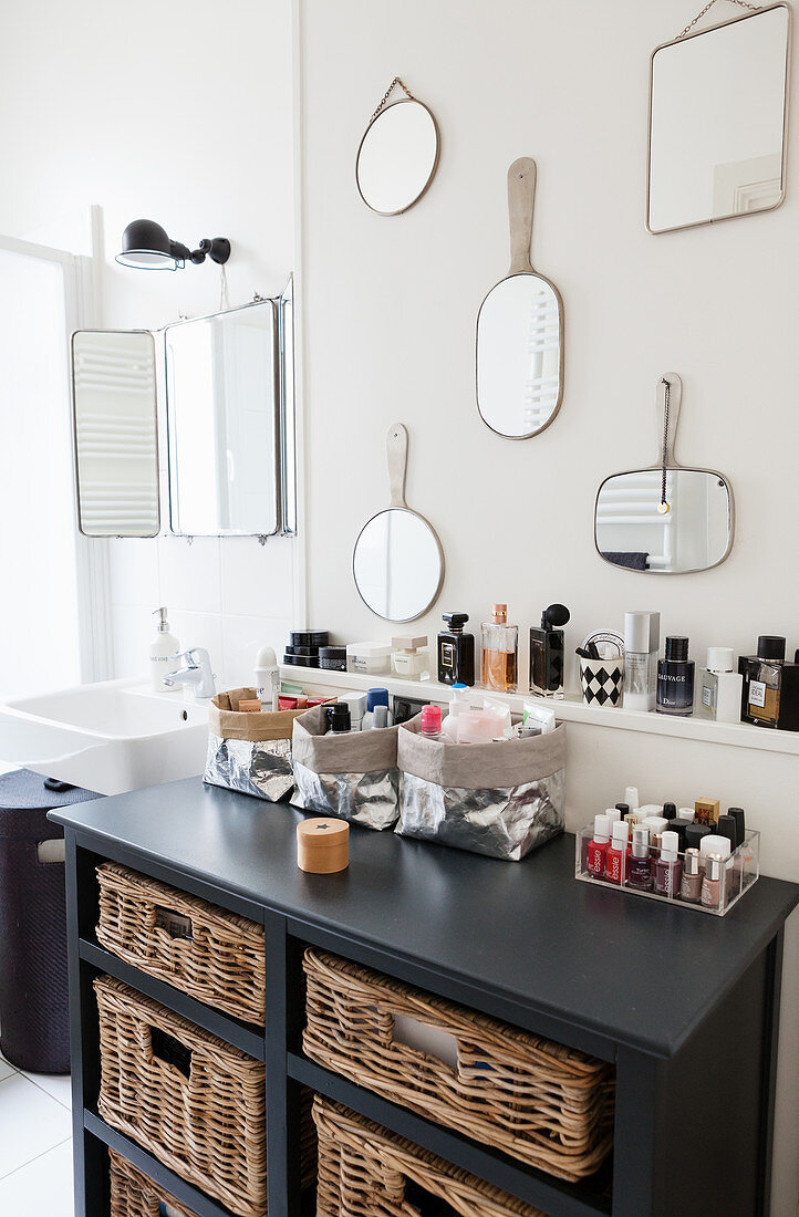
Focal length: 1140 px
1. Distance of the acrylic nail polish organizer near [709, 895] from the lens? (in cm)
120.7
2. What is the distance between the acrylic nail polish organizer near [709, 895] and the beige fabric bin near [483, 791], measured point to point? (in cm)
28.2
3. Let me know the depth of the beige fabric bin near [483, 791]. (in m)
1.347
